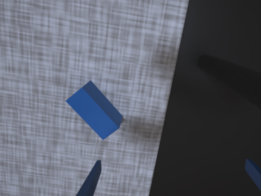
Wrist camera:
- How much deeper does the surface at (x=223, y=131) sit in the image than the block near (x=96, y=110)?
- 94.4 centimeters.
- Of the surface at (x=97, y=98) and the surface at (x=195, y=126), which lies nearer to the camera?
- The surface at (x=97, y=98).
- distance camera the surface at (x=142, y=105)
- 24.9 centimeters.
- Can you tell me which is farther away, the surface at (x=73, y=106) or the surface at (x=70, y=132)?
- The surface at (x=70, y=132).
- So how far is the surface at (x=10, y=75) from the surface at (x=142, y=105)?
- 16.5 centimeters.
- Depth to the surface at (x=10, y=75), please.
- 25.2 centimeters.
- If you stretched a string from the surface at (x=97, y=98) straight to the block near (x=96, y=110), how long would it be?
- 1.5 centimeters.
